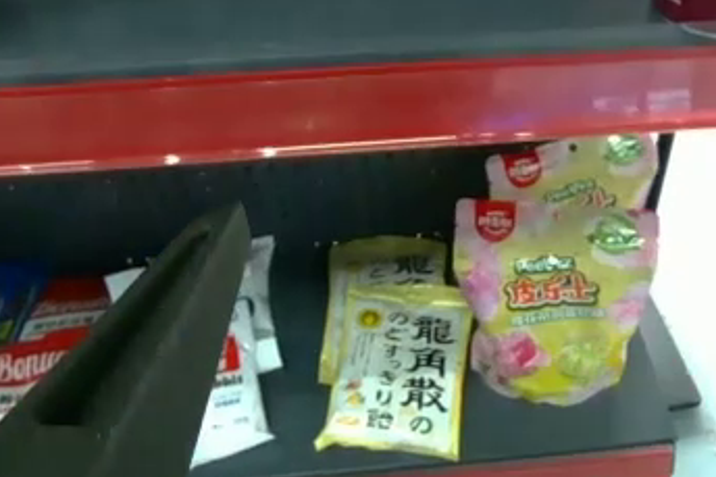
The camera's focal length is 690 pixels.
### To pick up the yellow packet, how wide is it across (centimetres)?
12.5

